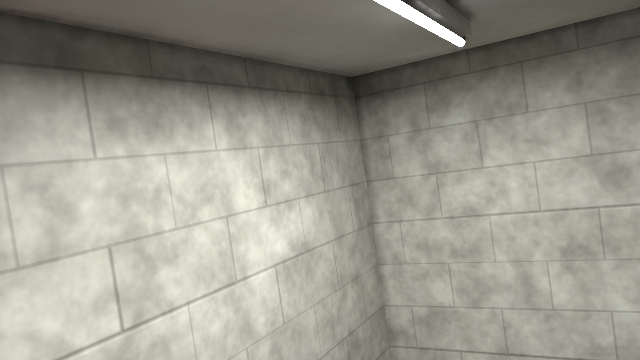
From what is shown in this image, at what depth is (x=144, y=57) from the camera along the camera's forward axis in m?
1.243

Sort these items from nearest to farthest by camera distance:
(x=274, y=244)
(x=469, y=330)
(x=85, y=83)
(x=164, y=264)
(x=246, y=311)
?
(x=85, y=83) < (x=164, y=264) < (x=246, y=311) < (x=274, y=244) < (x=469, y=330)

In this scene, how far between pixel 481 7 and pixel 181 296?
46.04 inches

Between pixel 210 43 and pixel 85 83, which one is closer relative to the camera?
pixel 85 83

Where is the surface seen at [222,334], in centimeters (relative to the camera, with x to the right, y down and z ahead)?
(-27.7, 43.8, 137.6)

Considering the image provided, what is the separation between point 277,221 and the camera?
166.0 cm

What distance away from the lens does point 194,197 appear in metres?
1.340

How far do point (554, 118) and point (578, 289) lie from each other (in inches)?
26.57

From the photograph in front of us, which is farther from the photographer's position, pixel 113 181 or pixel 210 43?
pixel 210 43

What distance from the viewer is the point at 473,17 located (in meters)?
1.518

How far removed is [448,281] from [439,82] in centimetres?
87.5

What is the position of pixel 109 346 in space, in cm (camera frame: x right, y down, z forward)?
(-46.5, 36.8, 107.2)

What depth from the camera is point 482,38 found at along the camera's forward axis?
6.073ft

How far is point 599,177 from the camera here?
182.4 centimetres

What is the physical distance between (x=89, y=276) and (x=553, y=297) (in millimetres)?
1713

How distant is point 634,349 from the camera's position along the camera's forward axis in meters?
1.824

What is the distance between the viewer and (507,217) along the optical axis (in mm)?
2003

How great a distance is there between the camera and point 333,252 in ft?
6.449

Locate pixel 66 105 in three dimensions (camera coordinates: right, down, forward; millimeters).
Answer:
(-547, -161, 1046)

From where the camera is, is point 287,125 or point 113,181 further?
point 287,125

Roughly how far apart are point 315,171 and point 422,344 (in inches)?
39.13

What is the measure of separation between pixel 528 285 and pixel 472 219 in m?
0.343

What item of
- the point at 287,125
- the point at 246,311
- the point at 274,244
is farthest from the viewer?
the point at 287,125
